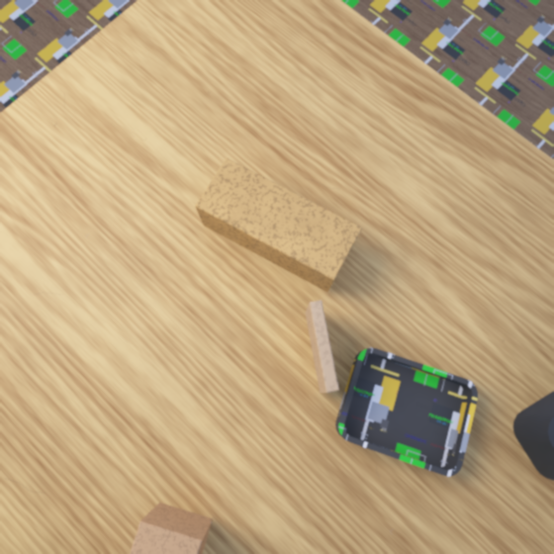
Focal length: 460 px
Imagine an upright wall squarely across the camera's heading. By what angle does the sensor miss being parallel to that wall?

76°

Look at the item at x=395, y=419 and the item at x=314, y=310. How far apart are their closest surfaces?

0.011 m

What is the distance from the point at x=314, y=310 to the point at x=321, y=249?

0.049 m

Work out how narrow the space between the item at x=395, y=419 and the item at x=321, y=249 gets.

0.057 m

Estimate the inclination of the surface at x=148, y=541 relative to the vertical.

90°

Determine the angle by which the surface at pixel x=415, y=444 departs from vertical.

90°

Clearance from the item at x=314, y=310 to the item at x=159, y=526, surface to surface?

0.127 m

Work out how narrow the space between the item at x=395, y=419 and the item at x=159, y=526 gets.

0.117 m

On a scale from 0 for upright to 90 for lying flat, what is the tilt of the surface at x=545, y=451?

0°

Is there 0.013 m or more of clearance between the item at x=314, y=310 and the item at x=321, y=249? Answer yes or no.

yes

